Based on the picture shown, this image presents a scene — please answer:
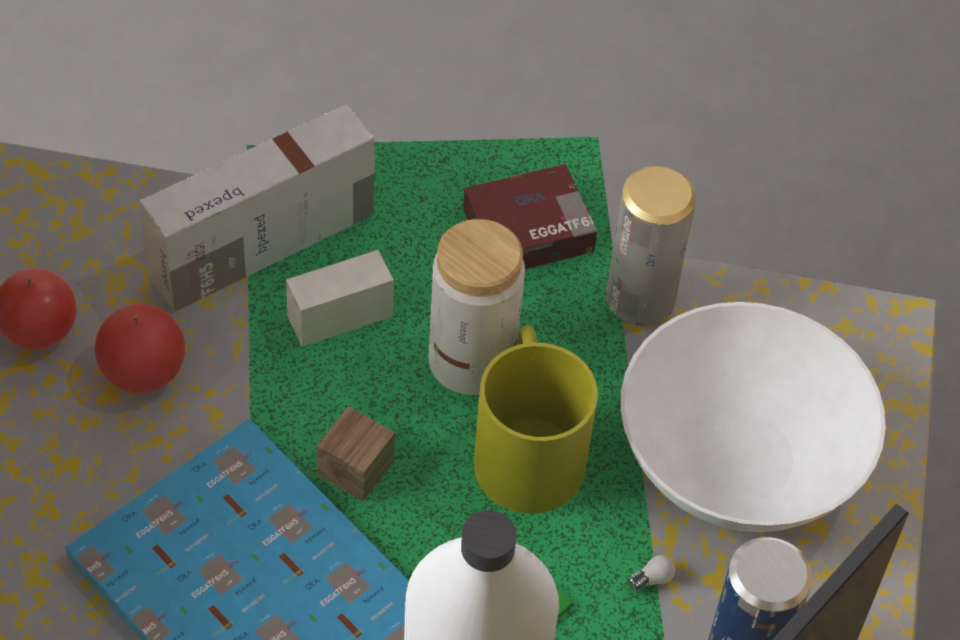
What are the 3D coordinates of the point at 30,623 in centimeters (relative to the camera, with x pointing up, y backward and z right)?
(-20.7, -149.9, -30.6)

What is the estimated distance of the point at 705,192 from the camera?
2699mm

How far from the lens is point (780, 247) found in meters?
2.65

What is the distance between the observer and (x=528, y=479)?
60.22 inches

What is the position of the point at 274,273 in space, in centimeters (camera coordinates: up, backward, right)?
(3.5, -167.9, -15.7)

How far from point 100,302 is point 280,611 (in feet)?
1.00

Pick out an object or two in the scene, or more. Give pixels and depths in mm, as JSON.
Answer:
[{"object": "box", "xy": [258, 207], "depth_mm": 1618}, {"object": "block", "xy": [339, 298], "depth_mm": 1612}]

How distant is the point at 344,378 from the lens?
1.63m

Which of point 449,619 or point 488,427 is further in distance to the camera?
point 488,427

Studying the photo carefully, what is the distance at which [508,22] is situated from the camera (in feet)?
9.34

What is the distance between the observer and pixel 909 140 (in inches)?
108.77

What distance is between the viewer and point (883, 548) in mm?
1086

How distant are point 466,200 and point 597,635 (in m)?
0.37

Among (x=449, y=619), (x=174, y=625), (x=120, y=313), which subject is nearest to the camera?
(x=449, y=619)

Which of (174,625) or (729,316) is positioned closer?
(174,625)

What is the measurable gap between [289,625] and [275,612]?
14mm

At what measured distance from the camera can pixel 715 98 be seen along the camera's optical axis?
2.79 m

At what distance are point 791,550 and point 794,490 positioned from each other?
0.18m
